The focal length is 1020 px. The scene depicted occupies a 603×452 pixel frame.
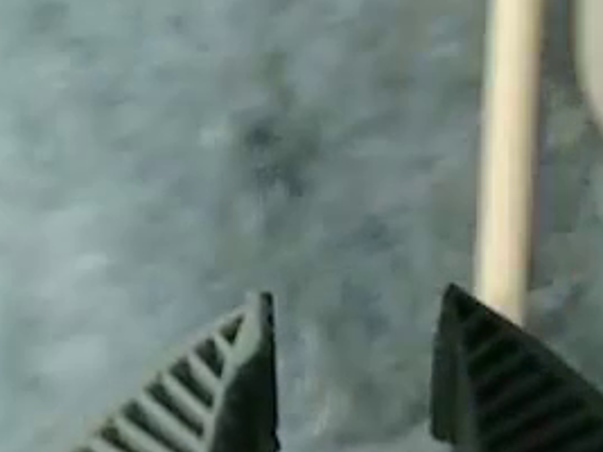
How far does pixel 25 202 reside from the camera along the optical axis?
0.532 ft

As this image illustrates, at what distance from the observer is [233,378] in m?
0.110

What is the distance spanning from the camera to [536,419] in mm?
99

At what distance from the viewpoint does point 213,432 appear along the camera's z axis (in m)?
0.103

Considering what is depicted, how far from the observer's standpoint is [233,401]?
0.108 meters

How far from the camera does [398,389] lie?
0.164m

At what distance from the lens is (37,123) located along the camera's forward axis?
0.159 metres
